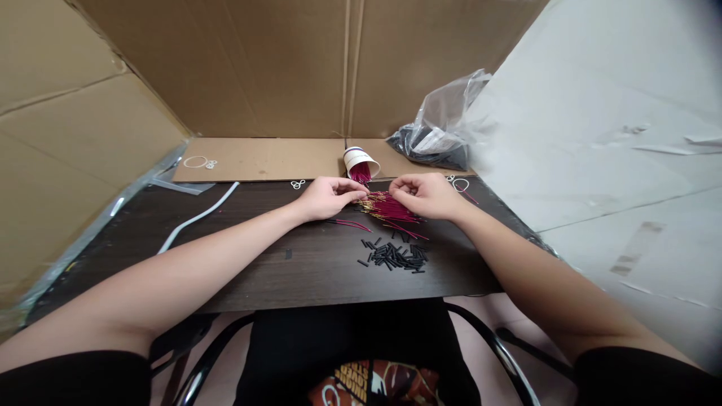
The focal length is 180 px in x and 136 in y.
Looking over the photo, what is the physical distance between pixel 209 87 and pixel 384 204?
47.1 centimetres

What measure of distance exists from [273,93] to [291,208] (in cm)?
34.1

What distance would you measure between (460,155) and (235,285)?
0.558m

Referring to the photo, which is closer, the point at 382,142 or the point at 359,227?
the point at 359,227

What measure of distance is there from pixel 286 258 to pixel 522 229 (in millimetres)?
472

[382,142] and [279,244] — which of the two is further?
[382,142]

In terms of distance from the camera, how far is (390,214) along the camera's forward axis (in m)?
0.360

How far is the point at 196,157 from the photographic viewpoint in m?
0.407

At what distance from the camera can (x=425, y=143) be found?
1.285 feet

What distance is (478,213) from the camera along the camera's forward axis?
0.261 meters

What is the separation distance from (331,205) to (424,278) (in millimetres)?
212

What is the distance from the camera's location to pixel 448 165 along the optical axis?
0.452 m

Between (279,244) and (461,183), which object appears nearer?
(279,244)

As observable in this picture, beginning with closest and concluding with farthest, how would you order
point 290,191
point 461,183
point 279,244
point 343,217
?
point 279,244 → point 343,217 → point 290,191 → point 461,183

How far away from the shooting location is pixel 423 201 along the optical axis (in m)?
0.272

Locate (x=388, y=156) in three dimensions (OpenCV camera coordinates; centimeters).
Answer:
(9.3, -17.1, 48.2)

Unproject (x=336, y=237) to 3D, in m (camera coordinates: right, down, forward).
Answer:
(-0.032, 0.077, 0.321)

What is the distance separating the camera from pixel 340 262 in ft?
0.961

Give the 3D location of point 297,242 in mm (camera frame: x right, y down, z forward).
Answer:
(-97, 87, 310)

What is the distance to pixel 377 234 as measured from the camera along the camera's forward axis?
0.330 meters

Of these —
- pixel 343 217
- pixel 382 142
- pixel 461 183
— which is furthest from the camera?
pixel 382 142

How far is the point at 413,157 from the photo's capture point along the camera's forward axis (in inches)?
17.19

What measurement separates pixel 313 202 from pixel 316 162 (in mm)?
197
